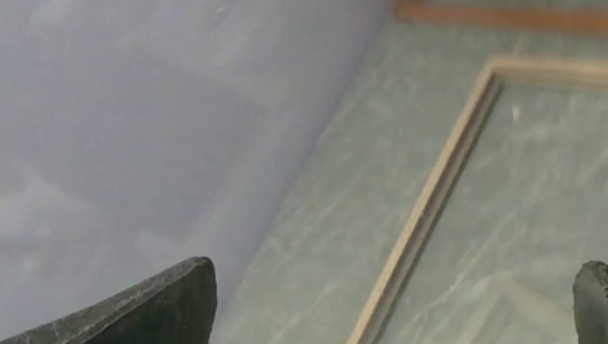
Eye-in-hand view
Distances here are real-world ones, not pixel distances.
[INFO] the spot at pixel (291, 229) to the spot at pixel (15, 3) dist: 40.0cm
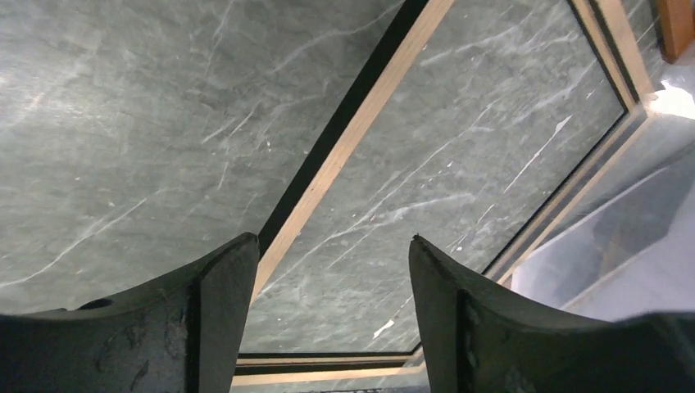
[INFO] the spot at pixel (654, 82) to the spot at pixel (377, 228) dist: 34.5cm
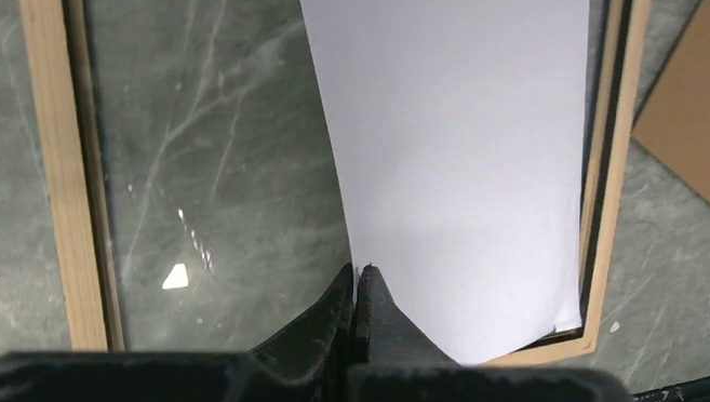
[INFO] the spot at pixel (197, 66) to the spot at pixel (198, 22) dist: 2.1cm
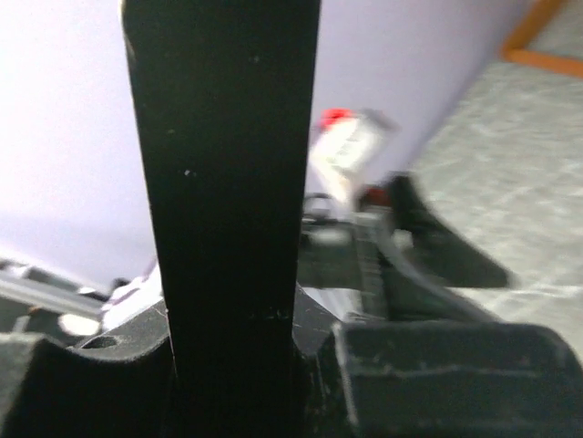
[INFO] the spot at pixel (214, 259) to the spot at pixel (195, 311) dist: 1.2cm
